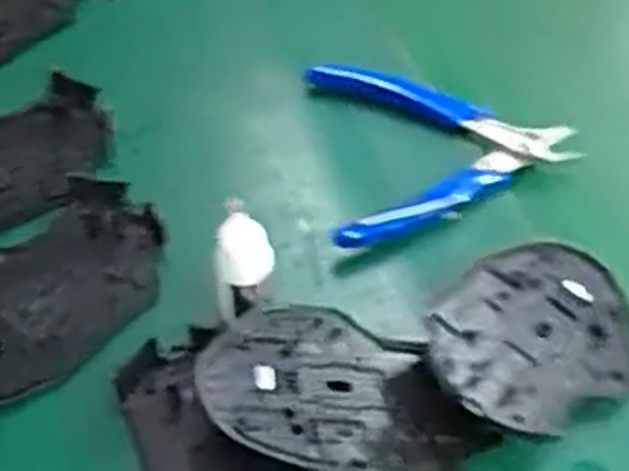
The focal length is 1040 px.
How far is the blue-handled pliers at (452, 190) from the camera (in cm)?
48.8
